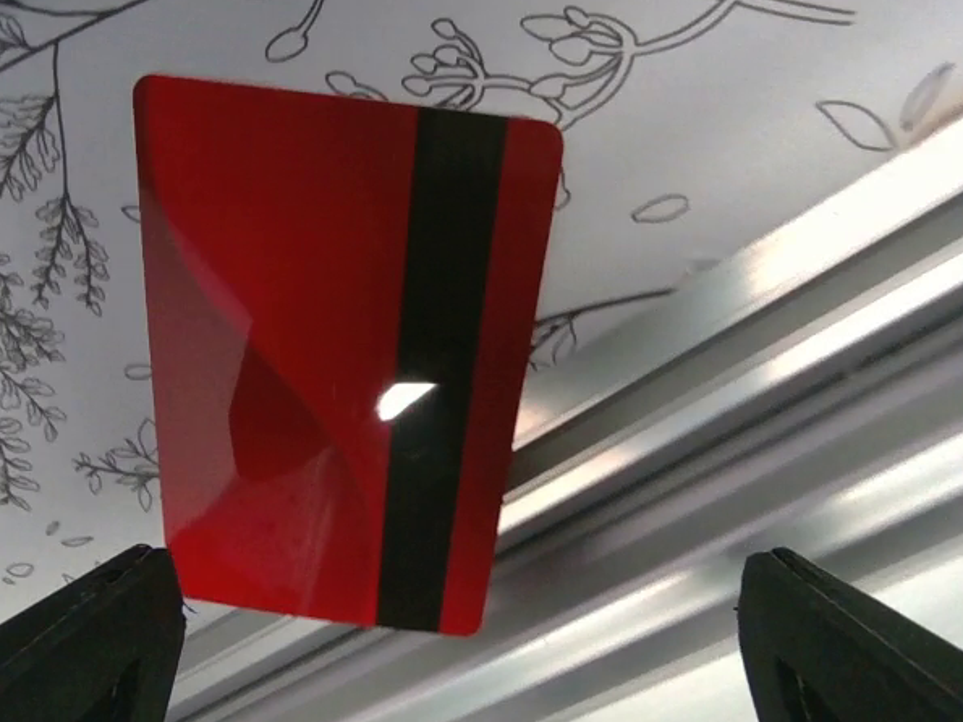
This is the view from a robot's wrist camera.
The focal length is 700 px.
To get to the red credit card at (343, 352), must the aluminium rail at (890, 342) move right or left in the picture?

left

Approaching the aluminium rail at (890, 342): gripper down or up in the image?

up

